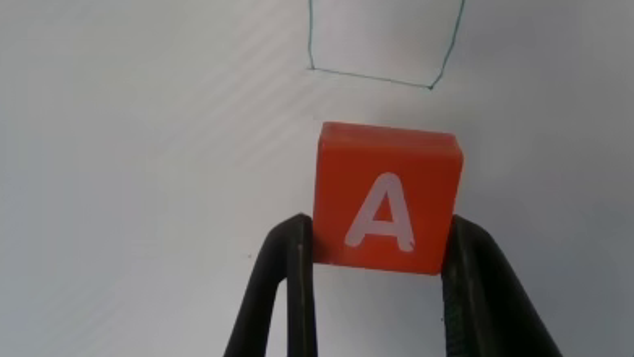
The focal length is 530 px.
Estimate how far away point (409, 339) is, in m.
0.20
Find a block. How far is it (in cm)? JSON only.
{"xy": [388, 167], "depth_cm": 11.0}
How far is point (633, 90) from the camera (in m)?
0.16
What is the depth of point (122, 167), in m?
0.18
